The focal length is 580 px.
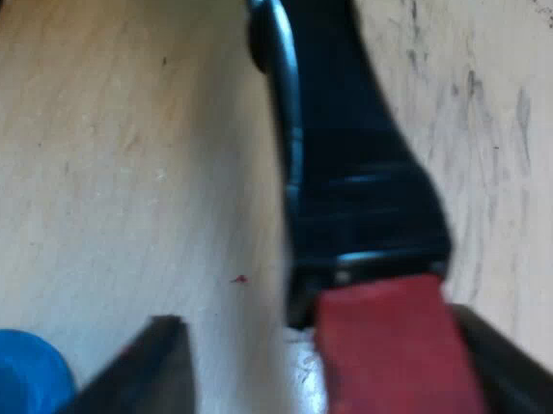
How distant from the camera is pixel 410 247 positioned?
97 mm

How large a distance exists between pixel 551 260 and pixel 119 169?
0.171 metres

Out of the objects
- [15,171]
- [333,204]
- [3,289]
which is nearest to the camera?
[333,204]

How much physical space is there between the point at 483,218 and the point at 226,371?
116 millimetres

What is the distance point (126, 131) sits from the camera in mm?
241

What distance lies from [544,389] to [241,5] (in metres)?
0.231

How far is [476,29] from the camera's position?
0.894 feet

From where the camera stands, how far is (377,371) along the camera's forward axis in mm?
85

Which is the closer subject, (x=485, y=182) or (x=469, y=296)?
(x=469, y=296)

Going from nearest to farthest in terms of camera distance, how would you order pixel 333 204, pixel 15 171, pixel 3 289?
pixel 333 204 < pixel 3 289 < pixel 15 171

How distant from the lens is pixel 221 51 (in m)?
0.261

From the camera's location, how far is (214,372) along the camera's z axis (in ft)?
0.657

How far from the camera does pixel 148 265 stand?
0.217 metres

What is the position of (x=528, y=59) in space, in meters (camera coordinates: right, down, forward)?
(0.114, -0.067, 0.266)

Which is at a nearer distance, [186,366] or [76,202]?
[186,366]

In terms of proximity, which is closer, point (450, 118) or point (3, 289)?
point (3, 289)

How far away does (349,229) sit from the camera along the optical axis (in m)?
0.098

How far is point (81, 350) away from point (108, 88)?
0.110 meters

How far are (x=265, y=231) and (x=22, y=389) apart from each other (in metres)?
0.098

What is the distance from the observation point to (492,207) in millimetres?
233

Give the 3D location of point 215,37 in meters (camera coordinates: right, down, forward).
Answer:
(-0.027, -0.075, 0.265)

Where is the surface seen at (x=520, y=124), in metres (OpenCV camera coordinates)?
(0.104, -0.035, 0.250)

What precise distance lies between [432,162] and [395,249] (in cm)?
15.3
